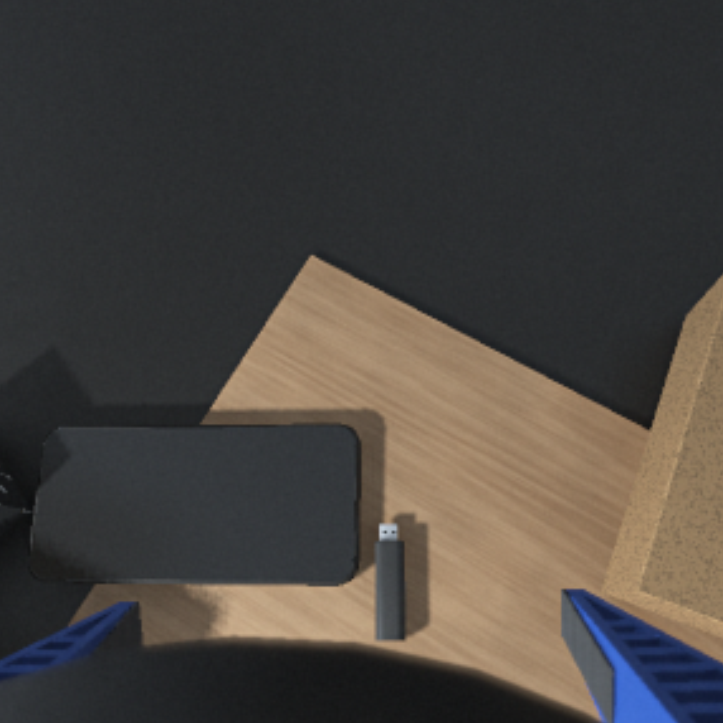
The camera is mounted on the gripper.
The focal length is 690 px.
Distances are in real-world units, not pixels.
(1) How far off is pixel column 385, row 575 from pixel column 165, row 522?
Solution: ~9.9 centimetres
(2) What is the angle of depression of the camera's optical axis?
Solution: ~70°
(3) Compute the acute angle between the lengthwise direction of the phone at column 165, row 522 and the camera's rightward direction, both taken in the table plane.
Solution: ~1°
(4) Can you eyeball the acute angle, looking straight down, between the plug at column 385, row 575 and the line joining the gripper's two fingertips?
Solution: ~89°
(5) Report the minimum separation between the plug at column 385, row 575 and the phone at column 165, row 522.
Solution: ~0.7 centimetres
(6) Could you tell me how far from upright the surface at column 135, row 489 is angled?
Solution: ~90°
